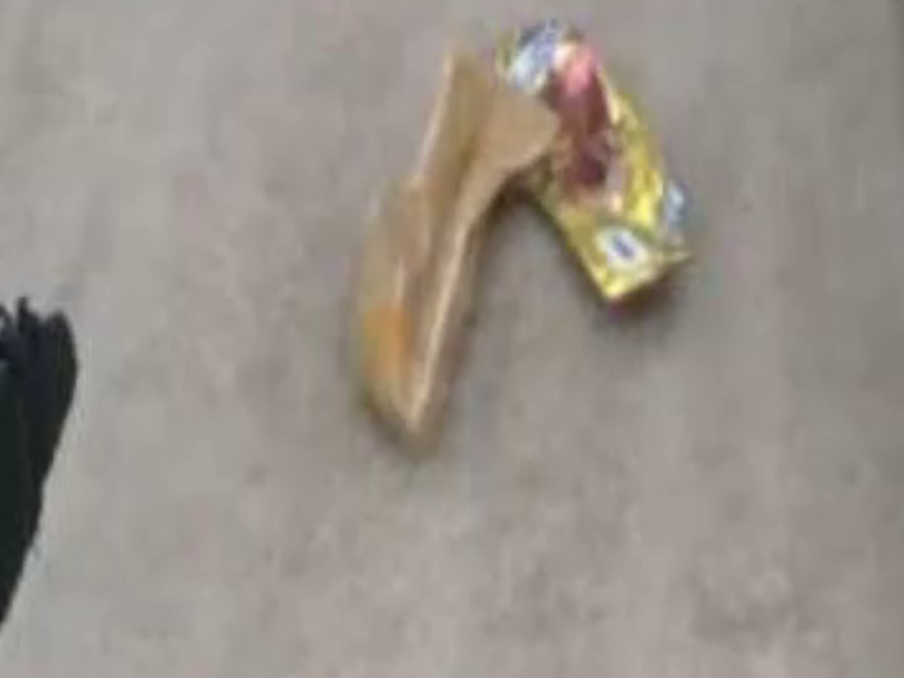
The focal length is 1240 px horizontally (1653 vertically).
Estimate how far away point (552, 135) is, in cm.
69.1
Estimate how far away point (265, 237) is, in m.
0.705
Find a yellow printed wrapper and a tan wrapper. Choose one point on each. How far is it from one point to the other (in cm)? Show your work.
Yellow printed wrapper: pixel (603, 184), depth ≈ 68.6 cm
Tan wrapper: pixel (493, 133), depth ≈ 67.5 cm
Gap in the image plane ≈ 6.4 cm
Depth gap = 68.6 - 67.5 = 1.1 cm
Straight-line distance = √(gap in the image plane² + depth gap²) = √(6.4² + 1.1²) = 6.5 cm
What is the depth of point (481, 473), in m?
0.600
